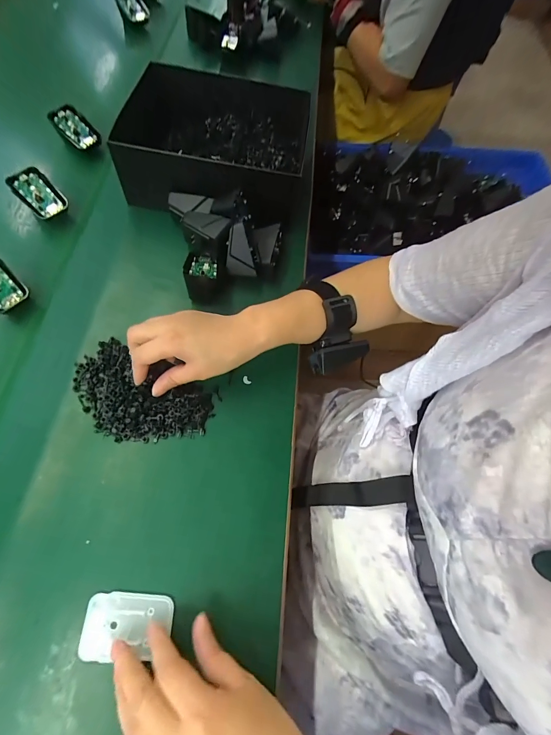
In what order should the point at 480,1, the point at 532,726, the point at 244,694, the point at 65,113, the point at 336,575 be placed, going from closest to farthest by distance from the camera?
the point at 532,726
the point at 244,694
the point at 336,575
the point at 65,113
the point at 480,1

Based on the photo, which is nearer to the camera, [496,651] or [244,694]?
[496,651]

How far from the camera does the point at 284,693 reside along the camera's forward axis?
1.217 feet

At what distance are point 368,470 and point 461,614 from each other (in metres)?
0.145

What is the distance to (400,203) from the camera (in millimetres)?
669

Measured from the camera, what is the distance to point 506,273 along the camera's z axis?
236 mm

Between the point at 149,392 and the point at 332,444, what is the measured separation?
231 mm

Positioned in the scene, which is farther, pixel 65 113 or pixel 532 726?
pixel 65 113

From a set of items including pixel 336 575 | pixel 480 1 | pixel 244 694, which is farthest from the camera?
pixel 480 1

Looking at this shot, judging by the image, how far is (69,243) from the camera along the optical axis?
1.394 feet

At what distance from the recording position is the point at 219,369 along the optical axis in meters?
0.320

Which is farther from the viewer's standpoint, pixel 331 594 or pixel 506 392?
pixel 331 594

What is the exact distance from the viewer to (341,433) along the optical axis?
42.1 centimetres

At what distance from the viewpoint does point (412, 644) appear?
11.64 inches

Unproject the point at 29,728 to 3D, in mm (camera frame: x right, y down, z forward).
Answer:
(-182, 265, 238)

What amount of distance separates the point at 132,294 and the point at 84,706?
37.7 cm

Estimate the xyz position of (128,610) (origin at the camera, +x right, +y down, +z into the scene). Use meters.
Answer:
(-0.123, 0.202, 0.271)

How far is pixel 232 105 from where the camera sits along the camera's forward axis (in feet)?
1.482

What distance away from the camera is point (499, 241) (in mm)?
240

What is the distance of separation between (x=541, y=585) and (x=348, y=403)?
0.334m

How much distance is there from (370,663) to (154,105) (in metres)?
0.733

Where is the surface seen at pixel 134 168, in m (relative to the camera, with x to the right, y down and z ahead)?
(-0.175, -0.246, 0.389)

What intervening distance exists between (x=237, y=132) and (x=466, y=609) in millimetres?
576
